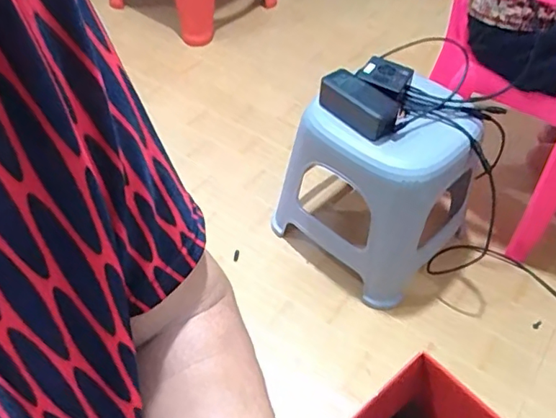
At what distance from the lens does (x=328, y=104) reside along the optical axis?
85.8 centimetres

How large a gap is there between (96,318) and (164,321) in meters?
0.06

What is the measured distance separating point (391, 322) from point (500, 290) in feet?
0.75

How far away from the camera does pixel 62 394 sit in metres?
0.23

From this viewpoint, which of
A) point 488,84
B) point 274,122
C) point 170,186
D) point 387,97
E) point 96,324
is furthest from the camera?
point 274,122

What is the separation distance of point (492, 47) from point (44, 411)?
92.7cm

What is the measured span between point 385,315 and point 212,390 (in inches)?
29.03

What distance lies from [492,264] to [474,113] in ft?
1.09

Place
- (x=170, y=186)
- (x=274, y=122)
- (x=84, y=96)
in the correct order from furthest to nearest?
(x=274, y=122)
(x=170, y=186)
(x=84, y=96)

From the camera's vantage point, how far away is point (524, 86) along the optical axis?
91.7 cm

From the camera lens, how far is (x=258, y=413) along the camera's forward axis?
0.917 feet

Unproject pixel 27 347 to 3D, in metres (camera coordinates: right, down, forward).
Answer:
(-0.100, 0.055, 0.208)

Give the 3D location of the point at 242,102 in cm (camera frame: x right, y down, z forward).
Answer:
(-9.8, -29.1, 143.2)

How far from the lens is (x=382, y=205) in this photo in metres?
0.85

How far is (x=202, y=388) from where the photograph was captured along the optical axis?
0.27 metres

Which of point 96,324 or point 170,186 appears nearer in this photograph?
point 96,324

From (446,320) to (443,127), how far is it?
356 mm

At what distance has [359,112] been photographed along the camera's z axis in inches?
32.10

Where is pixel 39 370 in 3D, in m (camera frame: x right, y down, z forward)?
(-0.099, 0.067, 0.217)

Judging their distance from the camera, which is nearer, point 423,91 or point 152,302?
point 152,302

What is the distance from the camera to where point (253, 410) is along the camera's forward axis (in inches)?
10.96

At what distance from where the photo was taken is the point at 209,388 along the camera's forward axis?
0.27m

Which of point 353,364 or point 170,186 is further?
point 353,364
